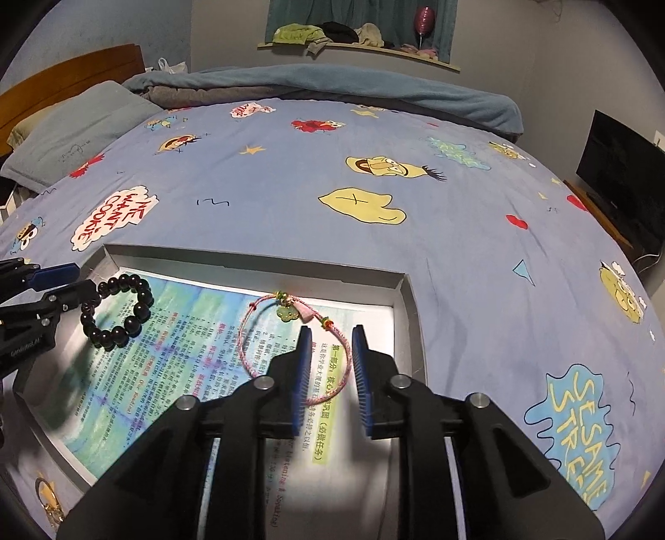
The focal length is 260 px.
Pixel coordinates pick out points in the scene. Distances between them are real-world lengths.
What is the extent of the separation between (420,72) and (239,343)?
225.2 centimetres

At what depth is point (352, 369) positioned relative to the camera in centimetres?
15.0

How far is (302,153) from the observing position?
0.402 m

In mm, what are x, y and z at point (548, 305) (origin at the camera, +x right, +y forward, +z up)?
(220, 186, -33)

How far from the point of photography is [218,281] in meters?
0.192

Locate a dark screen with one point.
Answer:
(624, 175)

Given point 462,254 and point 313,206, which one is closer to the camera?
point 462,254

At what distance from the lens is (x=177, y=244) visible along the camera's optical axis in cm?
23.3

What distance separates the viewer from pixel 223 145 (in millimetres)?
447

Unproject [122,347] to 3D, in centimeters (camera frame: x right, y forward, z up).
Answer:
(-16.5, 14.8, -6.0)

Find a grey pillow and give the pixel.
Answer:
(79,125)

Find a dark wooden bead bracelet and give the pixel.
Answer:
(141,305)

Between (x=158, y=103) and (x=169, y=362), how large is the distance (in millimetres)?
1228

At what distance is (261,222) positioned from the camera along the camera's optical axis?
0.847ft

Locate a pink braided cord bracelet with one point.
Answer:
(249, 332)

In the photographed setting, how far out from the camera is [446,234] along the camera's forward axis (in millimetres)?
254

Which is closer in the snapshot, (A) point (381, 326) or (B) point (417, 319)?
(B) point (417, 319)

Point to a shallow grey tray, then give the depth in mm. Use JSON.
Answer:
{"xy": [249, 258], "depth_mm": 176}

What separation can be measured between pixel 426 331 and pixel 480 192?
294 millimetres

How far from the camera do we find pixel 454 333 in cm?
16.9

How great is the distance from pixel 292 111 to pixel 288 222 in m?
0.609
